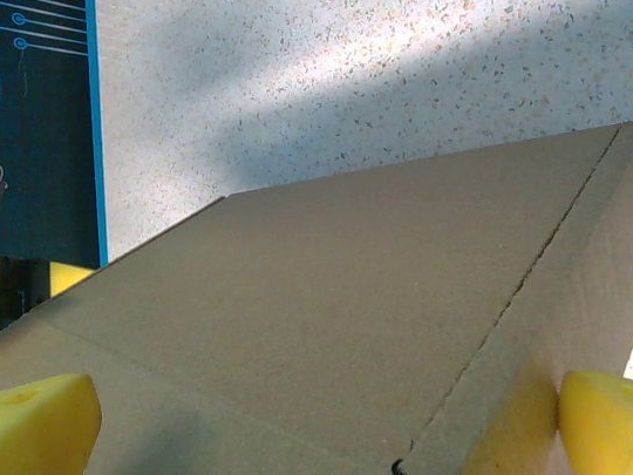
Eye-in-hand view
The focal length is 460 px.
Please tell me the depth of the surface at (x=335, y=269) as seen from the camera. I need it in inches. 5.7
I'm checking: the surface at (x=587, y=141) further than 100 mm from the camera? Yes
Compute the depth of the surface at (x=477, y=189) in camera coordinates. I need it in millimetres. 162
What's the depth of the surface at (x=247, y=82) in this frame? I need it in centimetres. 40.4
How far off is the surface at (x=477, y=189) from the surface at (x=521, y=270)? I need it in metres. 0.063
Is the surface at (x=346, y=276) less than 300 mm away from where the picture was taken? Yes
